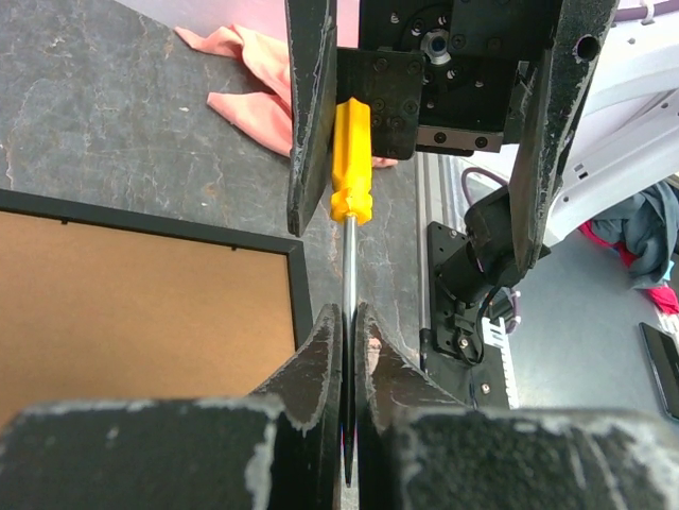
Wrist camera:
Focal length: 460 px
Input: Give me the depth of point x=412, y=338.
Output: I'd estimate 507 mm.
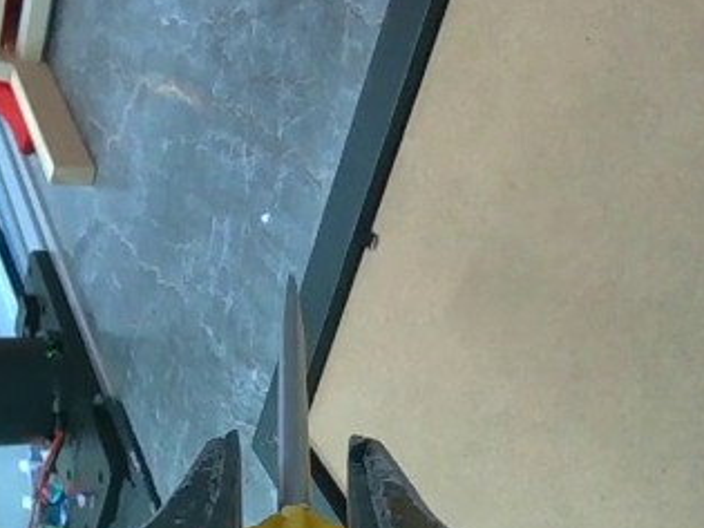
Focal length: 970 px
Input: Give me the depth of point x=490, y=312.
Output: I'd estimate 225 mm.
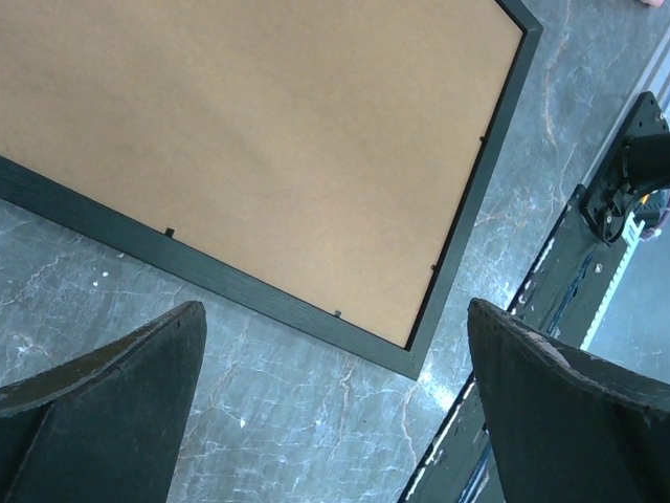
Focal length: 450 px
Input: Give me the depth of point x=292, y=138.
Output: I'd estimate 298 mm.
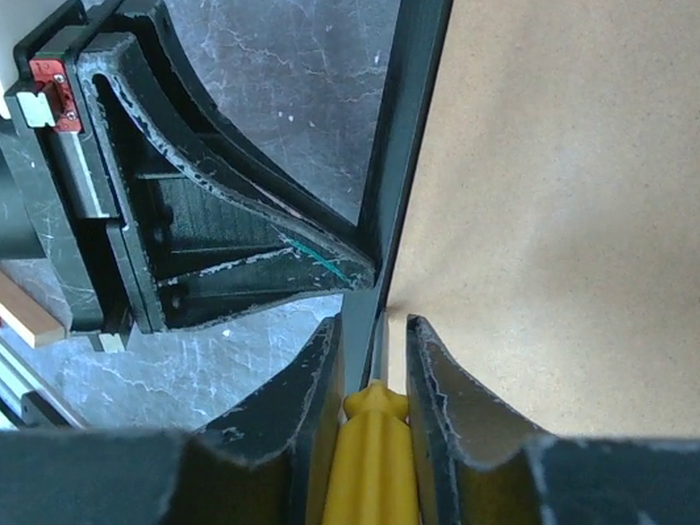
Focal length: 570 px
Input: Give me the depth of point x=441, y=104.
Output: I'd estimate 203 mm.
